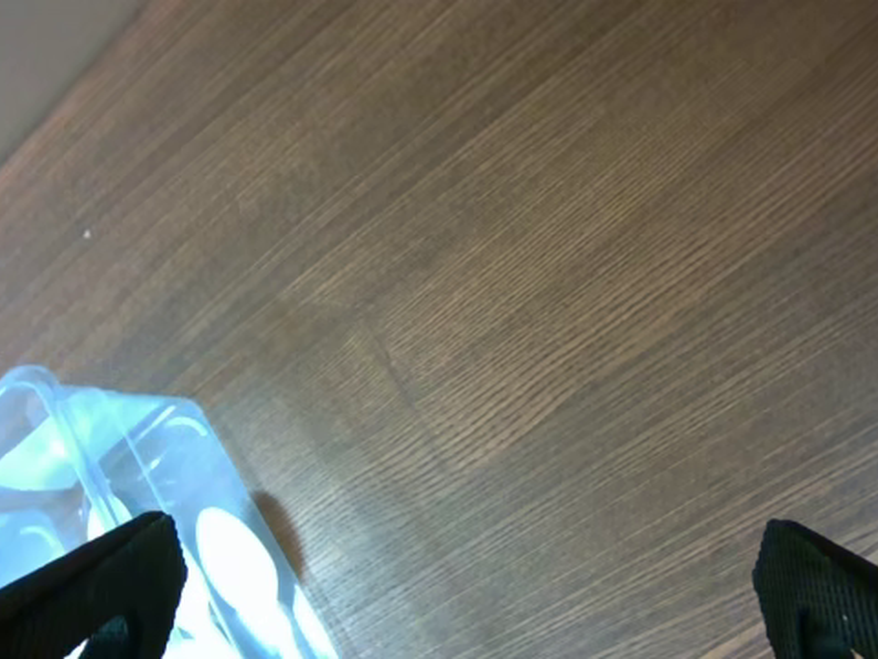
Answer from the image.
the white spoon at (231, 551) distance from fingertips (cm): 26.2
